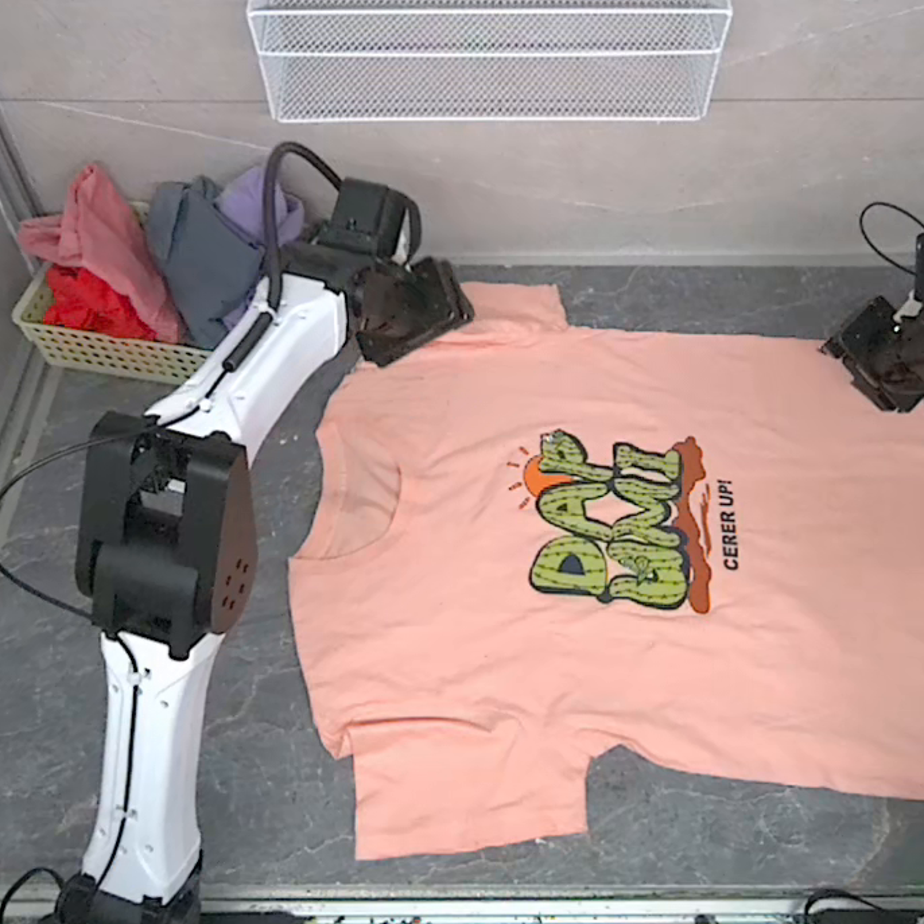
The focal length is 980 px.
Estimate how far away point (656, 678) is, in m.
0.907
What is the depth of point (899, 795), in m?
0.833
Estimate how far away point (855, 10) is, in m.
1.002
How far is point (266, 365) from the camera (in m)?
0.643
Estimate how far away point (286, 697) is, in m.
0.887
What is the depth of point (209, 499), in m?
0.563
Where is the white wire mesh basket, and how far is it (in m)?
(344, 45), 0.897 m
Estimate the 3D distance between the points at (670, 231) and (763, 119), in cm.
18.6
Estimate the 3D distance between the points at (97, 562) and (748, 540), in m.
0.641
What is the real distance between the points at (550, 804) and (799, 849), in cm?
20.6
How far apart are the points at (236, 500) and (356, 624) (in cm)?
39.6
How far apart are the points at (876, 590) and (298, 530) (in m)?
0.573
